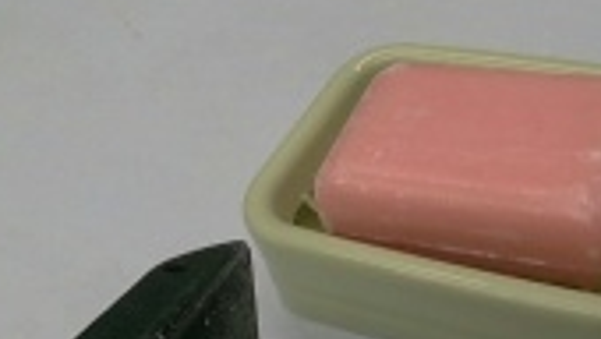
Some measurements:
camera range to the point at (x=468, y=213)	174 mm
lens-to-point at (x=277, y=273) distance	213 mm
the point at (x=468, y=213) distance from the point at (x=132, y=135)	174 mm
the point at (x=380, y=337) depth estimate	206 mm
Euclidean distance the point at (x=40, y=337) to the point at (x=380, y=337)	110 mm
the point at (x=132, y=135) depth	315 mm
lens-to-point at (x=167, y=241) distance	265 mm
